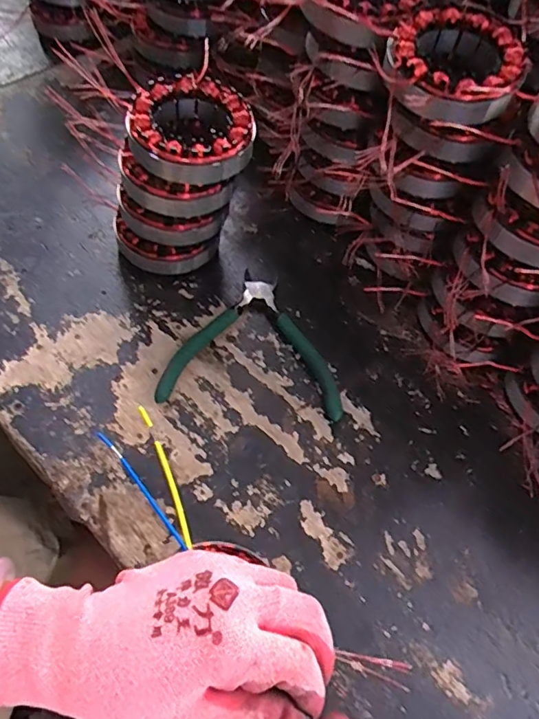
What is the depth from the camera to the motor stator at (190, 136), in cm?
37.1
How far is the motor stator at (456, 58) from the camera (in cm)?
33.7
